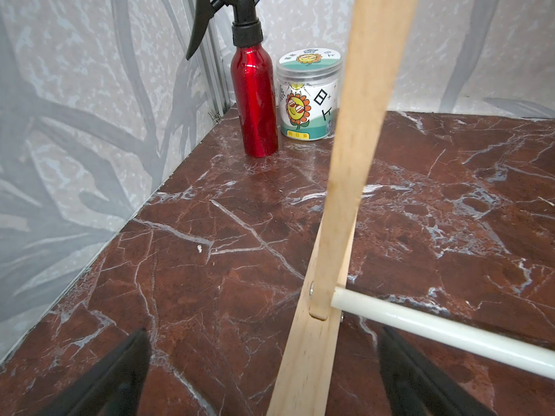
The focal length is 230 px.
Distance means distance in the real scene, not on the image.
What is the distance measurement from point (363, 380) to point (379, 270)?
0.076 metres

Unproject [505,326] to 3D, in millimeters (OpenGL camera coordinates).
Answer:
(149, -73, -164)

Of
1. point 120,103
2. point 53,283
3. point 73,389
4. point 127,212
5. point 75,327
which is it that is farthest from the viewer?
point 127,212

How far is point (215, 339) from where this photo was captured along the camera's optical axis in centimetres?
16.5

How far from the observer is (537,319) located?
166mm

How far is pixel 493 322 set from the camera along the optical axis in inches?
6.52

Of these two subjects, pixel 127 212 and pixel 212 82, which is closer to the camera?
pixel 127 212

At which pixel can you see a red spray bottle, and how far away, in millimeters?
(256, 104), 267 millimeters

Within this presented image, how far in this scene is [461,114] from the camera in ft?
1.131

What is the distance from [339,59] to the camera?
0.939 feet

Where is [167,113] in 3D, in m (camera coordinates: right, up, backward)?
(-0.175, 0.140, -0.357)

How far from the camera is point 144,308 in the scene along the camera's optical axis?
185mm

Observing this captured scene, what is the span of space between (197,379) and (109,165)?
0.261 meters

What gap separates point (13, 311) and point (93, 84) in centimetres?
23.6

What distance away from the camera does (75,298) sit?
19.4 centimetres

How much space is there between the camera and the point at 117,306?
0.612ft

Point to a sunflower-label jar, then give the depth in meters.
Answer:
(310,97), 0.289 meters

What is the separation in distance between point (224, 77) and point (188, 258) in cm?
35.8

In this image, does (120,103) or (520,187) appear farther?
(120,103)
